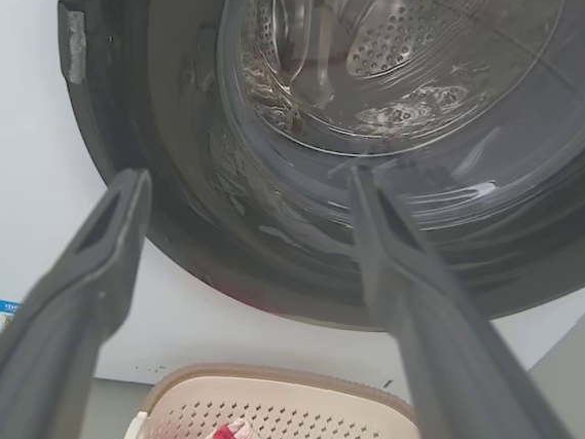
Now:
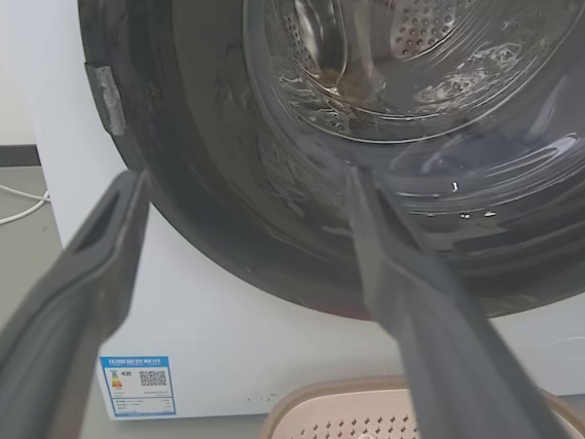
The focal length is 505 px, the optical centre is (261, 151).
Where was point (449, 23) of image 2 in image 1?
[405, 54]
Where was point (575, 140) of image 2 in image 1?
[494, 187]
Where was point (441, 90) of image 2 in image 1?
[382, 115]
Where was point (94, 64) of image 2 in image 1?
[68, 5]
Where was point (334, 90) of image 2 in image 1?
[287, 89]
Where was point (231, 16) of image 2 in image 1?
out of view
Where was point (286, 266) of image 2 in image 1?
[205, 247]
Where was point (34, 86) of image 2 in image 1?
out of view
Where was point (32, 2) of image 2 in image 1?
out of view
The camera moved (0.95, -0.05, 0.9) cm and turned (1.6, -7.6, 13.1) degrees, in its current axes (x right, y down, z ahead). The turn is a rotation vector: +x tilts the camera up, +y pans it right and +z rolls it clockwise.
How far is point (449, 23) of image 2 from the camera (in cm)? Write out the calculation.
In image 1: (405, 54)
Lens distortion: small
Corrected for the turn = (405, 54) rotated by (-1.6, 7.6, -13.1) degrees = (453, 25)
Parallax in x = 453 - 449 = 4 px, too small to triangulate
Depth by eye ≈ 39.2 cm
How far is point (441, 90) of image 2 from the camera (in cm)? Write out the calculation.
In image 1: (382, 115)
Lens distortion: small
Corrected for the turn = (382, 115) rotated by (-1.6, 7.6, -13.1) degrees = (444, 93)
Parallax in x = 444 - 441 = 3 px, too small to triangulate
Depth by eye ≈ 41.6 cm
